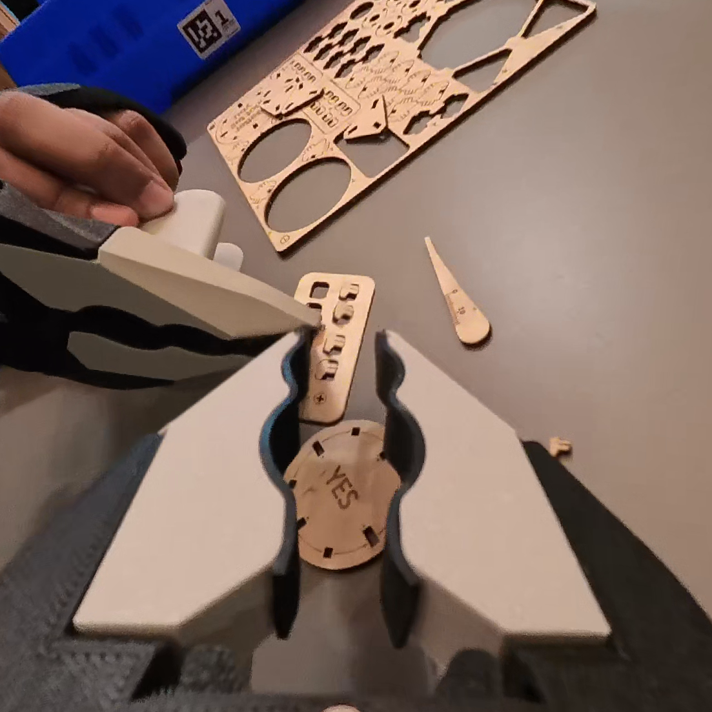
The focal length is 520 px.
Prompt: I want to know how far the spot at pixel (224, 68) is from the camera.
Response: About 432 mm

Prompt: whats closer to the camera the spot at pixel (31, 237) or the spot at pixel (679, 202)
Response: The spot at pixel (31, 237)

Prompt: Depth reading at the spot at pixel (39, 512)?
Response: About 252 mm

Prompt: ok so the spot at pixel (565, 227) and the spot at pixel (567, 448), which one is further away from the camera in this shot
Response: The spot at pixel (565, 227)

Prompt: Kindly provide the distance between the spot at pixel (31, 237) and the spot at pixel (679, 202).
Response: About 204 mm

